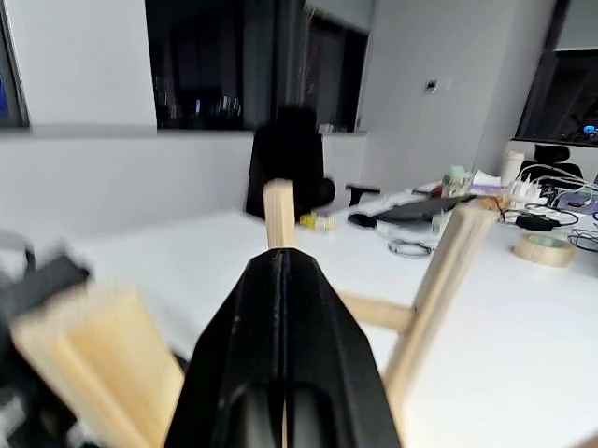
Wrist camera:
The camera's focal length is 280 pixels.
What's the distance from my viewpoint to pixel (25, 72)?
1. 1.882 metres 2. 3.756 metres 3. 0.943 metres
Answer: 3.
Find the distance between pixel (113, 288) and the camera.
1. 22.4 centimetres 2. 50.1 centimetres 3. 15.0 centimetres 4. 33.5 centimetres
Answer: 3.
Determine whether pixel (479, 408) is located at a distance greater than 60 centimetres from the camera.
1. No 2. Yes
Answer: 1.
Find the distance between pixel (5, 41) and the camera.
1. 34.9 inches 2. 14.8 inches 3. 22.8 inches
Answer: 1.
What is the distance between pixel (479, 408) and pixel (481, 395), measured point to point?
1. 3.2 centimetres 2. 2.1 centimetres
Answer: 2.
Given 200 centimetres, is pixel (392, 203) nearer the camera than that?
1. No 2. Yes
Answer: 2.
